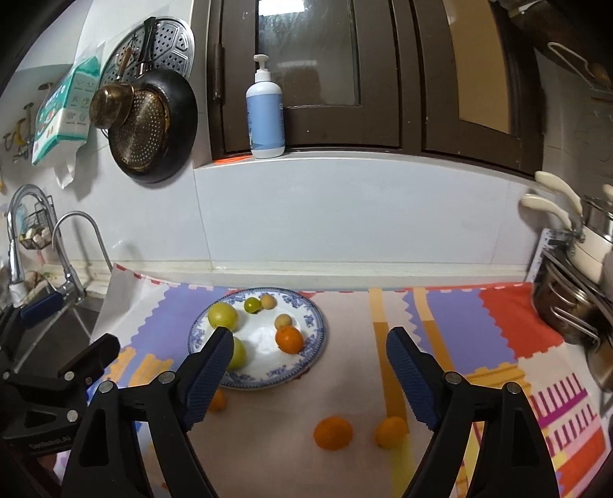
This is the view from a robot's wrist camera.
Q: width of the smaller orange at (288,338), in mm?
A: 35 millimeters
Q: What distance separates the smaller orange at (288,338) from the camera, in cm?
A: 30.5 centimeters
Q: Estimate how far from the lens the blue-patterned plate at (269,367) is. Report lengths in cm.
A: 29.5 centimeters
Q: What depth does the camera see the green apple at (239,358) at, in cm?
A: 28.3 centimeters
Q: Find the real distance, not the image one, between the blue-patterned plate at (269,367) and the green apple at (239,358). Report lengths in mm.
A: 42 millimeters
